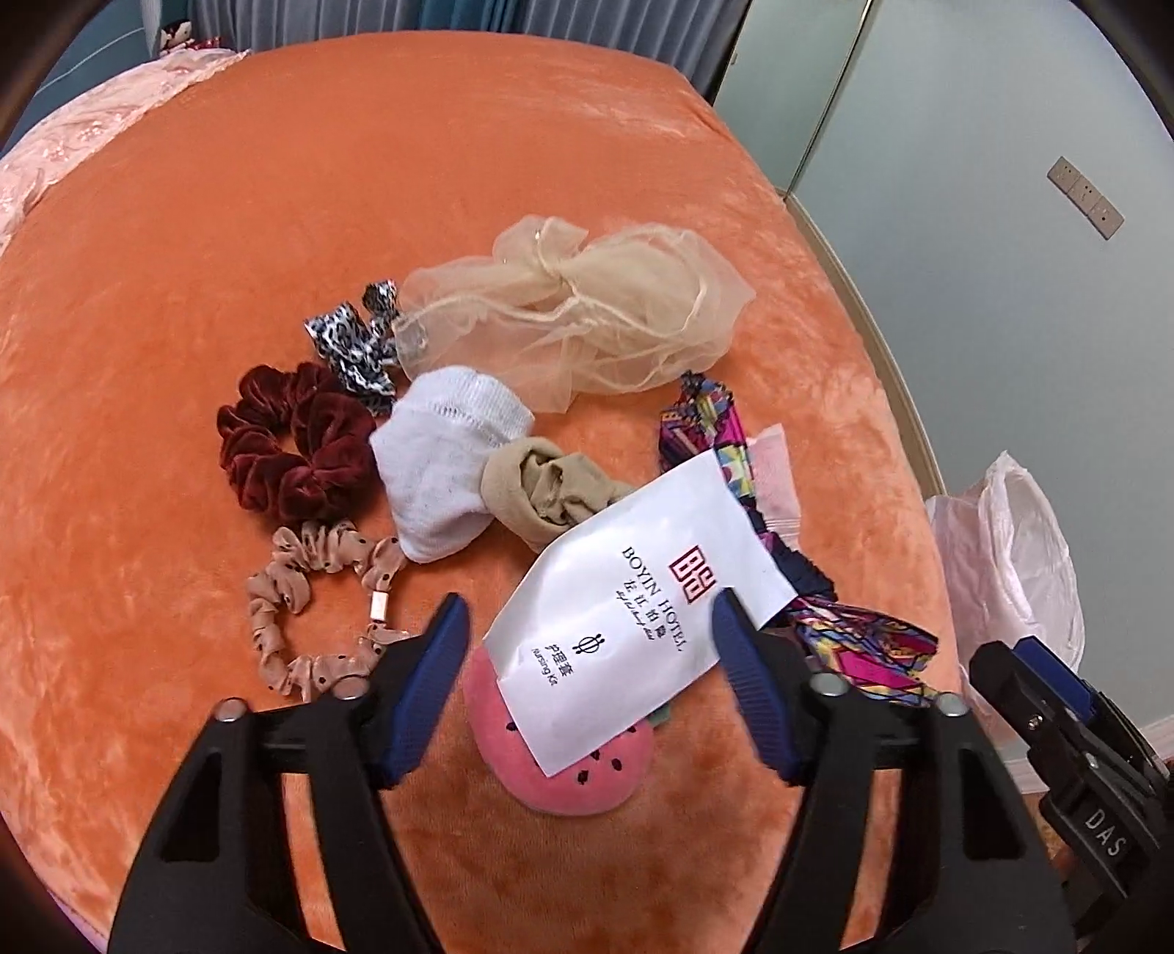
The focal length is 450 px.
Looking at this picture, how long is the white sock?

7.2cm

